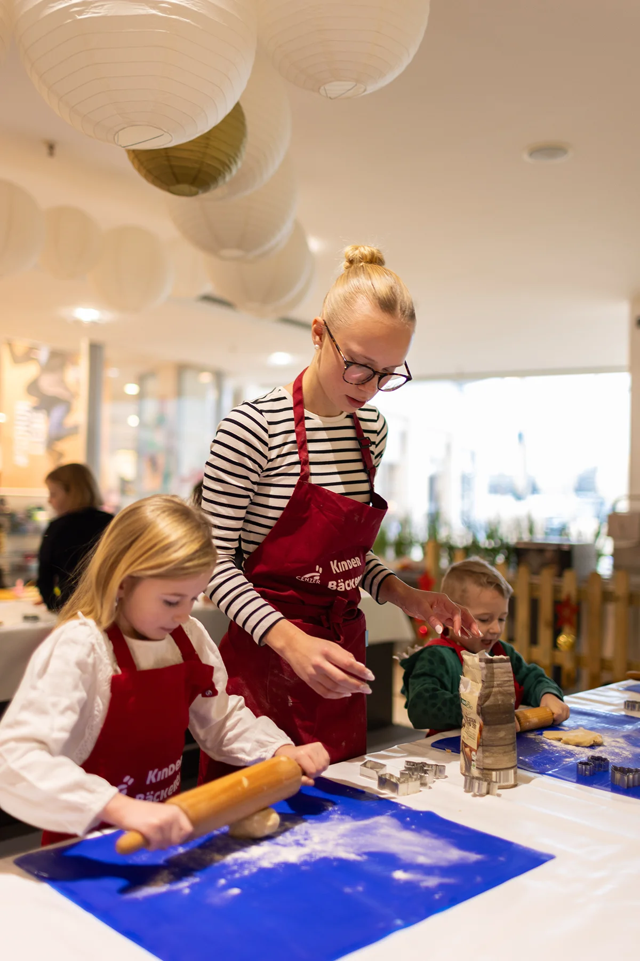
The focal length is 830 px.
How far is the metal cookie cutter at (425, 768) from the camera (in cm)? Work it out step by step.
Edge pixels: (404, 766), (445, 772)
Actual span across the view ≈ 6.6 cm
Apparent span = √((445 − 404)² + (772 − 766)²) = 41 px
Distance from the camera = focal length × actual span / apparent span = 830 × 6.6 / 41 = 133.6 cm
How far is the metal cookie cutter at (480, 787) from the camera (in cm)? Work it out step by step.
Edge pixels: (463, 783), (497, 790)
Actual span across the view ≈ 5.2 cm
Apparent span = √((497 − 463)² + (790 − 783)²) = 35 px
Distance from the camera = focal length × actual span / apparent span = 830 × 5.2 / 35 = 123.3 cm
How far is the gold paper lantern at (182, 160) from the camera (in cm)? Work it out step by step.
Edge pixels: (134, 168), (246, 120)
Actual span across the view ≈ 35.4 cm
Apparent span = √((246 − 134)² + (168 − 120)²) = 122 px
Distance from the camera = focal length × actual span / apparent span = 830 × 35.4 / 122 = 240.8 cm
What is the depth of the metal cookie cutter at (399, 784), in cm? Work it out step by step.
Edge pixels: (377, 785), (419, 781)
Actual span across the view ≈ 6.5 cm
Apparent span = √((419 − 377)² + (785 − 781)²) = 42 px
Distance from the camera = focal length × actual span / apparent span = 830 × 6.5 / 42 = 128.5 cm
